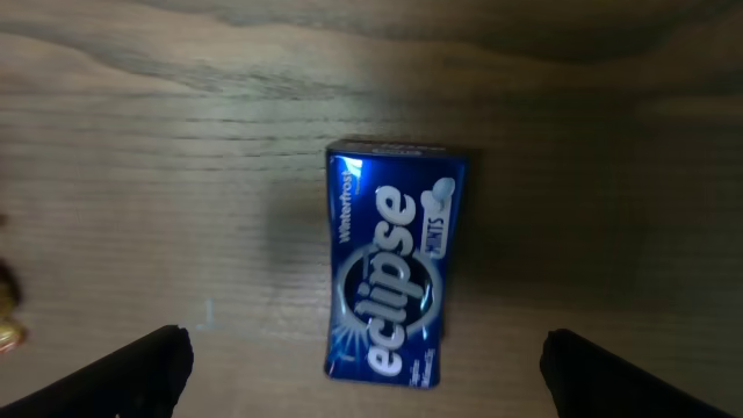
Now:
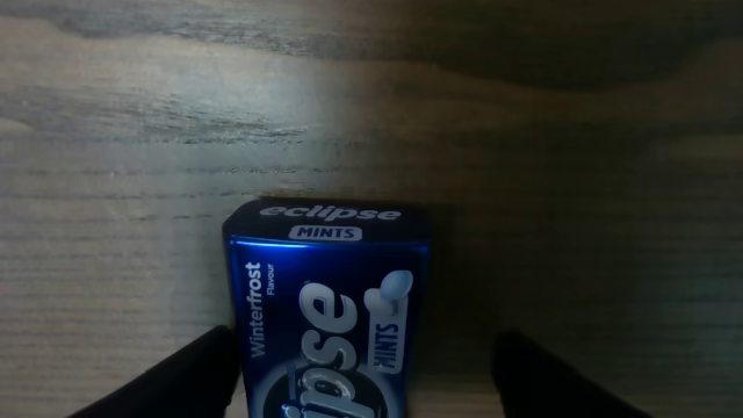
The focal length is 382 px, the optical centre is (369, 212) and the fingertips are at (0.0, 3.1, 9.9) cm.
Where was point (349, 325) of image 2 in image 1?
[409, 218]
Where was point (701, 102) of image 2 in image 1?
[674, 72]
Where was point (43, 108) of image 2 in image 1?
[200, 74]
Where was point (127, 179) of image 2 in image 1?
[248, 125]
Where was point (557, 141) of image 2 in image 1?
[563, 100]
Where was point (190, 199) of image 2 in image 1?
[292, 140]
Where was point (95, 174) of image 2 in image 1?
[227, 122]
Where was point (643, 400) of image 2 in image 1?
[632, 316]
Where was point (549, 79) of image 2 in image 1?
[557, 55]
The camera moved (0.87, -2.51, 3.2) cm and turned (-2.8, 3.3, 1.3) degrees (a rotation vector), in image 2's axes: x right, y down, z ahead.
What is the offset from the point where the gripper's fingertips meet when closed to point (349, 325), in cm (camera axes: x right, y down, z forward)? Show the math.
Same point in image 1: (409, 218)
Lens distortion: small
With the camera's turn undone = (409, 218) rotated by (2.8, -3.3, -1.3) degrees = (387, 199)
Shift in y = 199 − 325 = -126 px
Pixels from centre = 199 − 212 = -13 px
Depth = (focal length × move down − pixels from centre × move ahead) / shift = (382 × (-2.51) − (-13) × 3.2) / (-126) = (-958.82 − (-41.6)) / (-126) = -917.22 / (-126) = 7.3 cm
Right of the camera = (x − centre x) × depth / focal length = (349 − 369) × 7.3 / 382 = -0.4 cm
Down from the camera = (y − centre y) × depth / focal length = (325 − 212) × 7.3 / 382 = 2.2 cm
From the fingertips = (right, down, depth) − fingertips = (-0.4, 2.2, 7.3) − (0.0, 3.1, 9.9) = (-0.4, -0.9, -2.6) cm
Would the fingertips close on that exact spot? no
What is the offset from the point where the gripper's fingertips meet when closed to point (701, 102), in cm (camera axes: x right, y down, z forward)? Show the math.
Same point in image 1: (674, 72)
Lens distortion: small
With the camera's turn undone = (674, 72) rotated by (2.8, -3.3, -1.3) degrees = (642, 50)
Shift in x = 642 − 701 = -59 px
Pixels from centre = 642 − 369 = 273 px
Depth = (focal length × move right − pixels from centre × move ahead) / shift = (382 × 0.87 − 273 × 3.2) / (-59) = (332.34 − 873.6) / (-59) = -541.26 / (-59) = 9.2 cm
Right of the camera = (x − centre x) × depth / focal length = (701 − 369) × 9.2 / 382 = 8.0 cm
Down from the camera = (y − centre y) × depth / focal length = (102 − 212) × 9.2 / 382 = -2.6 cm
From the fingertips = (right, down, depth) − fingertips = (8.0, -2.6, 9.2) − (0.0, 3.1, 9.9) = (8.0, -5.7, -0.7) cm
Would the fingertips close on that exact spot? no
